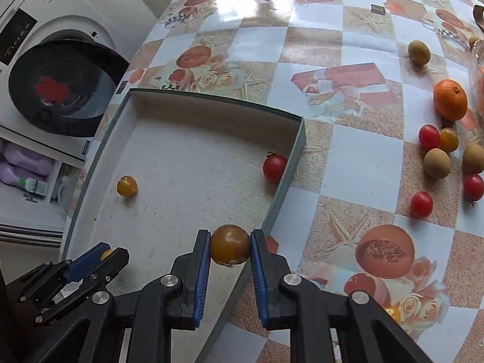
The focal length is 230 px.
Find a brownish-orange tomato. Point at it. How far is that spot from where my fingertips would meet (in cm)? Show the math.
Where the fingertips would meet: at (230, 242), depth: about 12.9 cm
Brownish-orange tomato: at (230, 244), depth: about 10.8 cm
Ahead = object depth - fingertip depth = 10.8 - 12.9 = -2.1 cm
Right of the fingertips: about 0.0 cm
Down from the fingertips: about -0.5 cm
Distance = sqrt(ahead^2 + right^2 + down^2) = sqrt((-2.1)^2 + 0.0^2 + (-0.5)^2) = 2.2 cm
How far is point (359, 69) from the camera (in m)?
0.18
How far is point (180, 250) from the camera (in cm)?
19.7
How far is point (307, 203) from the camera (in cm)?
17.1
